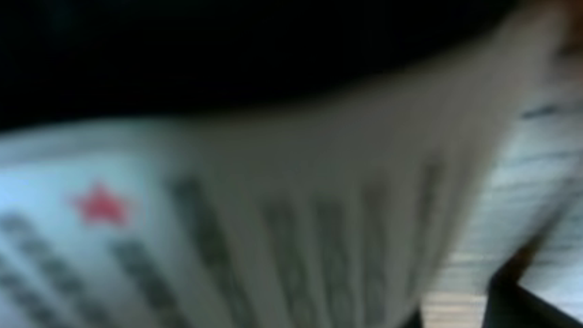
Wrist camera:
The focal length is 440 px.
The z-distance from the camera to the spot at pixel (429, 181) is 0.07 meters.
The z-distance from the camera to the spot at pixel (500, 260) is 0.09 meters.
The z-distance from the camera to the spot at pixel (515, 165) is 0.07 meters.
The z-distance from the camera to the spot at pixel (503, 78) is 0.06 meters.
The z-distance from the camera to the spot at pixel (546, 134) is 0.06 meters.
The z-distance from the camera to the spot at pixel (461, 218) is 0.08 meters.
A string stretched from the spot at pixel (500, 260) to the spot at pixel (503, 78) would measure 0.04 meters.
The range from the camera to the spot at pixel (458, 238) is 0.09 meters.
